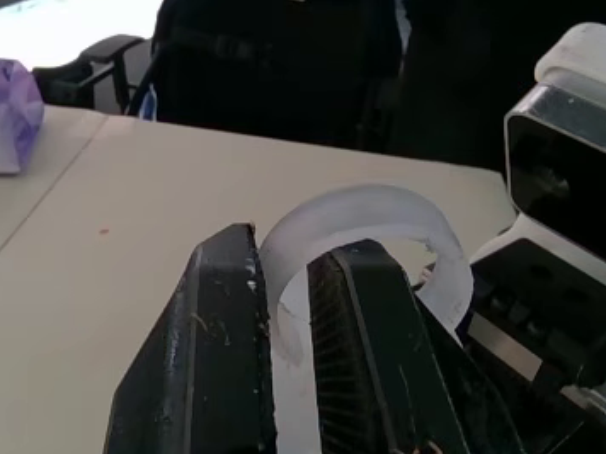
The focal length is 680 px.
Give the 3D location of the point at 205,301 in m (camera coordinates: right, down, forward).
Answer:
(-0.011, 0.008, 0.073)

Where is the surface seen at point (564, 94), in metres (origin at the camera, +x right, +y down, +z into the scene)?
(0.055, -0.029, 0.150)

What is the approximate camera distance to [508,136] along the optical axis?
157mm

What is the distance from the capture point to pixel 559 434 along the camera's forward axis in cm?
16.7

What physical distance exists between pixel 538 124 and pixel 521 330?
0.160 ft

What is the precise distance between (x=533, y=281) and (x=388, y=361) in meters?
0.111

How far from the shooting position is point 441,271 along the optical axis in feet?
0.417

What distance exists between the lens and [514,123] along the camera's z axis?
0.510 ft

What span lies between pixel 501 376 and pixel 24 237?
14.96 inches

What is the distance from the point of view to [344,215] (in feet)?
0.320

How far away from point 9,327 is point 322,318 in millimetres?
349

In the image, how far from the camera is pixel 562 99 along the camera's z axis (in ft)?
0.493

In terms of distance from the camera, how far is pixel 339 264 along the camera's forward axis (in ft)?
0.279

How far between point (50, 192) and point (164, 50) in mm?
809

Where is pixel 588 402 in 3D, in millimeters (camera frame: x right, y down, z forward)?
(64, 40, 163)

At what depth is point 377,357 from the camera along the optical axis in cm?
6.9

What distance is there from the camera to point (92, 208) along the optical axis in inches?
20.02

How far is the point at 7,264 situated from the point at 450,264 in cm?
38.3
